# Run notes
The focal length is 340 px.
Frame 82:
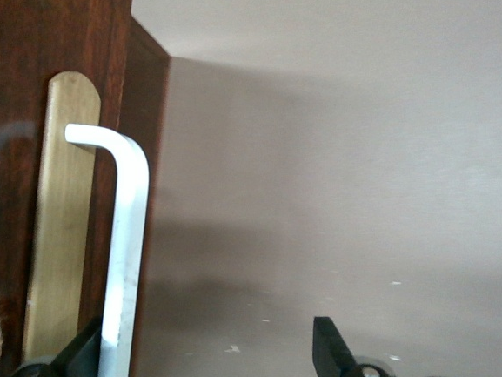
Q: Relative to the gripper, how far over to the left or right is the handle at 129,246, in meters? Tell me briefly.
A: Estimate: 0.030 metres left.
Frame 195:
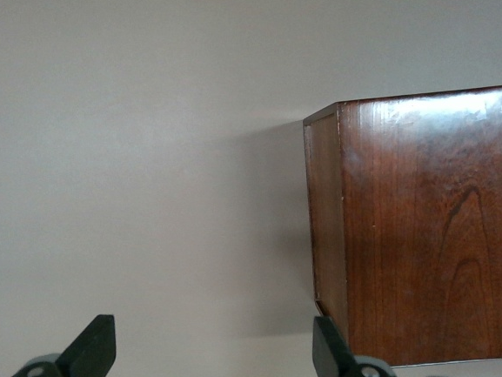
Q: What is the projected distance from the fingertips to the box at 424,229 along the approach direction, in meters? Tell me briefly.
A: Approx. 0.246 metres.
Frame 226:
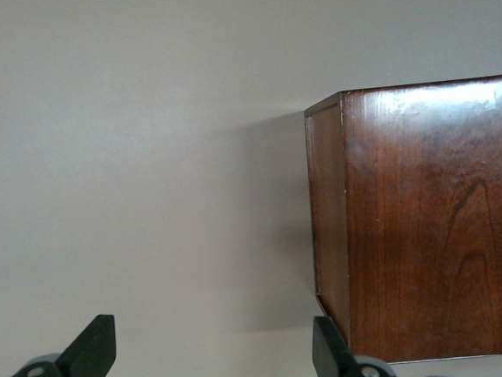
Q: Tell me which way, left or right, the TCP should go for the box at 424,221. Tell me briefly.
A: Right, that's it.
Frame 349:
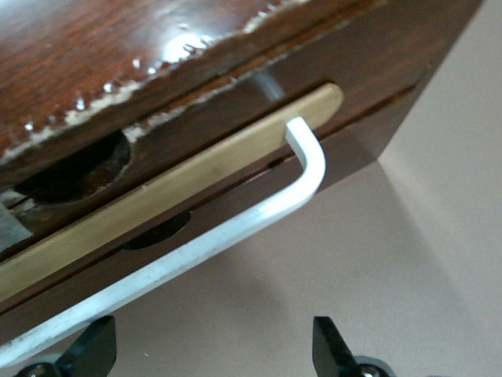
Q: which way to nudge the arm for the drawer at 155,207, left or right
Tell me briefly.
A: The drawer at 155,207? left.
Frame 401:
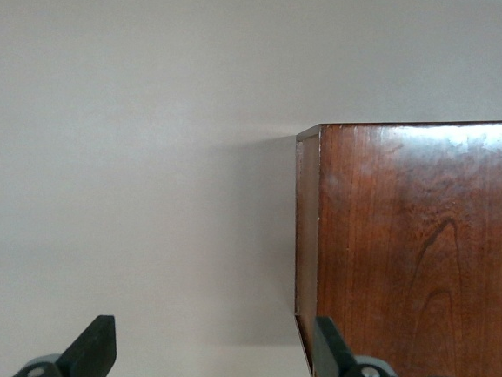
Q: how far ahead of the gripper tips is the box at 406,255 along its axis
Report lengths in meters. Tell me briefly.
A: Around 0.245 metres forward.
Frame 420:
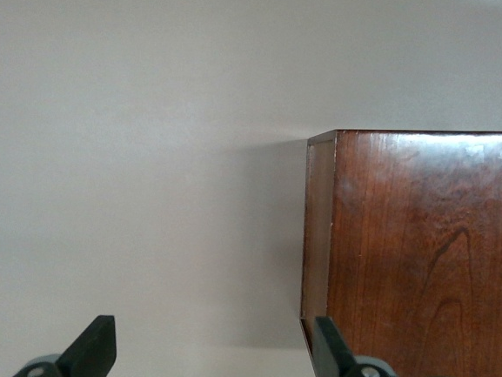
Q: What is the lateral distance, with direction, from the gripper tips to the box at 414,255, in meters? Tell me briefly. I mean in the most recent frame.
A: Maybe 0.228 metres right.
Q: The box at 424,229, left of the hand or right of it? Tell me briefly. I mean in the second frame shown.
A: Right, that's it.
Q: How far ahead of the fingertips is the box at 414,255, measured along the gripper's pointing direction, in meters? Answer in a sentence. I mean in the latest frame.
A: The box at 414,255 is 0.243 metres ahead.
